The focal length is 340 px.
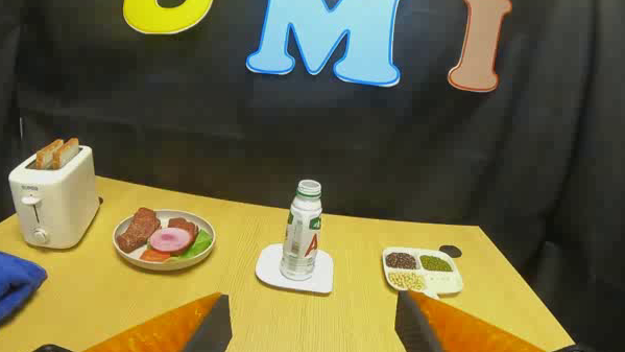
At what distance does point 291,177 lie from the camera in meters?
0.848

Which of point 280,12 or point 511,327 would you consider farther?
point 280,12

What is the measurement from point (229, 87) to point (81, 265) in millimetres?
554

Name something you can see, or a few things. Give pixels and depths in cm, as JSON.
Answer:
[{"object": "bottle", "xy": [302, 232], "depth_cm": 54.9}, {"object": "white toaster", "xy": [52, 196], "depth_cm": 47.8}]

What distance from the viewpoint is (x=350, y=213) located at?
2.888 ft

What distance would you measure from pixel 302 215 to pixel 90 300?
0.387 m

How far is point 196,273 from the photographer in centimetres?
56.3

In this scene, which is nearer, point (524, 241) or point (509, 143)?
point (509, 143)

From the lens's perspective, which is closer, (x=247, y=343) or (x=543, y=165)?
(x=247, y=343)

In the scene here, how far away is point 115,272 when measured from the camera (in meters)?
0.511

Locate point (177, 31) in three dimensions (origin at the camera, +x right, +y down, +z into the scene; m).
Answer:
(-0.331, -0.398, 0.720)

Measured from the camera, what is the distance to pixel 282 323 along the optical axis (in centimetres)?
47.7

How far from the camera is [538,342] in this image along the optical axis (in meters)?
0.426

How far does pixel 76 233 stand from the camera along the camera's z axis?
1.788 ft

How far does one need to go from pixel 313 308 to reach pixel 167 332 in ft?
1.506

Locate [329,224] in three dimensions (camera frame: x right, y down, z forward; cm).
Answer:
(4.1, 13.6, 83.2)

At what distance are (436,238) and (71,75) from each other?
1.123m

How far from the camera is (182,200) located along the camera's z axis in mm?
841
